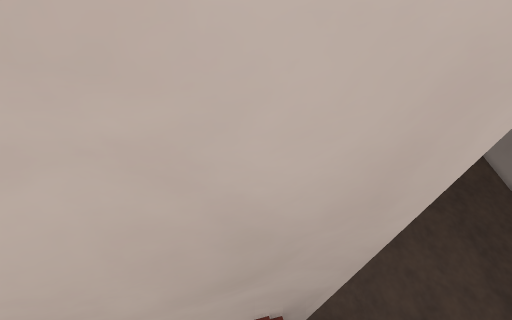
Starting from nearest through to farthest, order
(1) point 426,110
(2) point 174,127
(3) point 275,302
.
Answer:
(2) point 174,127, (1) point 426,110, (3) point 275,302

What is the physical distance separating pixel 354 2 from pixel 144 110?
19.4cm

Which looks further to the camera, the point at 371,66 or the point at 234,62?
the point at 371,66

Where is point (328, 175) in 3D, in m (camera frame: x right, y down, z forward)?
(0.101, 0.022, 0.495)

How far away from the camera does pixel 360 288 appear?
206.1 cm

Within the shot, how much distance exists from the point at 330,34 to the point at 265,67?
61 mm

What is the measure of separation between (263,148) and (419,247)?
2250 millimetres

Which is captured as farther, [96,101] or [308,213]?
[308,213]

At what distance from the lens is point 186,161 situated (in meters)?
0.381

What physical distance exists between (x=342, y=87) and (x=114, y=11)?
21.9 centimetres

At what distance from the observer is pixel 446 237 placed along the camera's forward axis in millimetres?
2387

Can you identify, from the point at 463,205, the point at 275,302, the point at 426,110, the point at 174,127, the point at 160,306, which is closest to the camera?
the point at 174,127

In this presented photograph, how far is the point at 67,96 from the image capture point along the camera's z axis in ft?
0.899

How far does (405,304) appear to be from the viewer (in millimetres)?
2049

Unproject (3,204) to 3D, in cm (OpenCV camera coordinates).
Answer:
(-25.2, 4.4, 35.4)

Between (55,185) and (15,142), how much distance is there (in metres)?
0.070

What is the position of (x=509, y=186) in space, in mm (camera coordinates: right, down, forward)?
(1982, 207, 2772)

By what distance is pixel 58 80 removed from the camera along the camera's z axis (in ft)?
0.856

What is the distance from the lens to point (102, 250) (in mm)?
487

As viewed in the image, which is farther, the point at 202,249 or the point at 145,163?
the point at 202,249

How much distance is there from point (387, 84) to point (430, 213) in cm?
242.4

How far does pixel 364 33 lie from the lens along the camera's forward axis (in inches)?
12.08

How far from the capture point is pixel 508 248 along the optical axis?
95.25 inches
